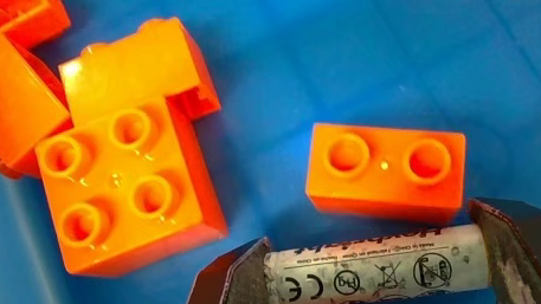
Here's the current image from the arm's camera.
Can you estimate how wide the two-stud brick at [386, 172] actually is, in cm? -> approximately 1.9 centimeters
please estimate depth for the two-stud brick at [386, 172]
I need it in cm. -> approximately 9.5 centimeters
